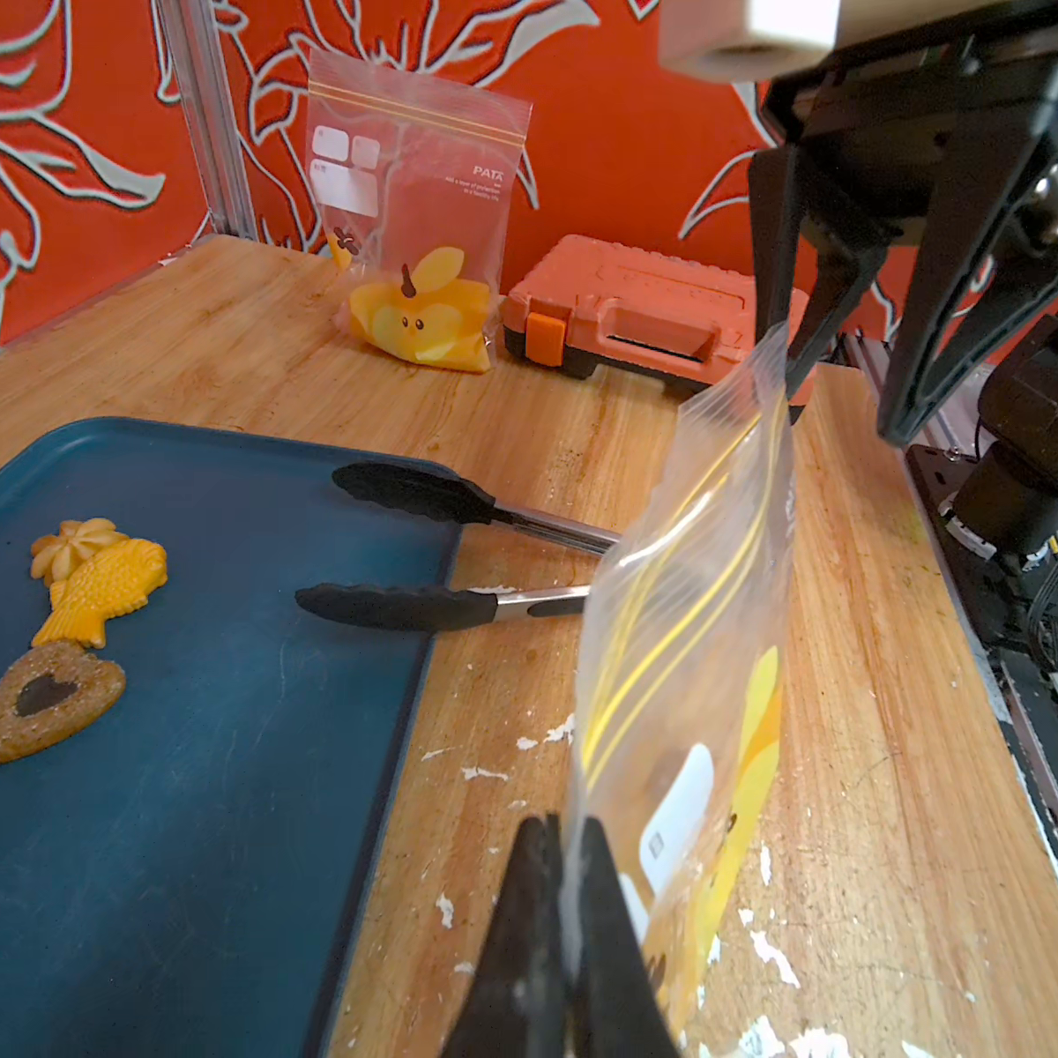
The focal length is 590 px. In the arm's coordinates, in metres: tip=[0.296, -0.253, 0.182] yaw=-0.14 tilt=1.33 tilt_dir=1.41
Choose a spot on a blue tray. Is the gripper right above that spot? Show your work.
Blue tray: pixel (80, 871)
Spot straight below the gripper: (571, 846)
Offset right in the image ≈ -0.170 m
Offset up in the image ≈ 0.046 m, after correcting for the viewing angle (in raw pixels, the point is below the landing spot)
Image right, in the arm's axes = (cos(yaw), sin(yaw)) = (cos(-0.14), sin(-0.14)) = (0.990, -0.140)
Image up, in the arm's axes = (-sin(yaw), cos(yaw)) = (0.140, 0.990)
Move = offset right × image right + offset up × image up = -0.170 × (0.990, -0.140) + 0.046 × (0.140, 0.990) = (-0.162, 0.069) m
Target = tip + move = (0.296, -0.253) + (-0.162, 0.069) = (0.134, -0.184) m
Distance to move = √((-0.162)² + 0.069²) = 0.176 m
Lined up (within 0.02 m)? 0.176 ≥ 0.02, so no
